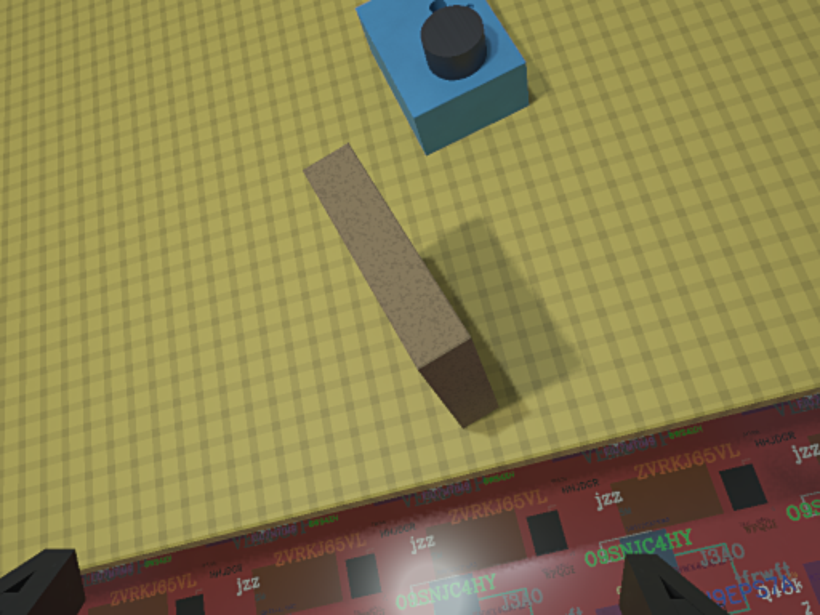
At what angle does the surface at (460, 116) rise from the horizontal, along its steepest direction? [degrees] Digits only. 90
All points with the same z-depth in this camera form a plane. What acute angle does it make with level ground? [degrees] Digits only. 23
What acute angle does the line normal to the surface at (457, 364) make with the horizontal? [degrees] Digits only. 0
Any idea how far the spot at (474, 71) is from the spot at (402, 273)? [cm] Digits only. 21.2
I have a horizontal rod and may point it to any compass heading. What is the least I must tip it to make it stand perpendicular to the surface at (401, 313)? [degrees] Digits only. 90
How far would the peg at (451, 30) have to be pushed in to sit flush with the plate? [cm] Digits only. 2.4
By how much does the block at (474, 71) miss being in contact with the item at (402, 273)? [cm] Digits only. 8.5
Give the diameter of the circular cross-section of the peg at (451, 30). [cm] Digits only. 4.2
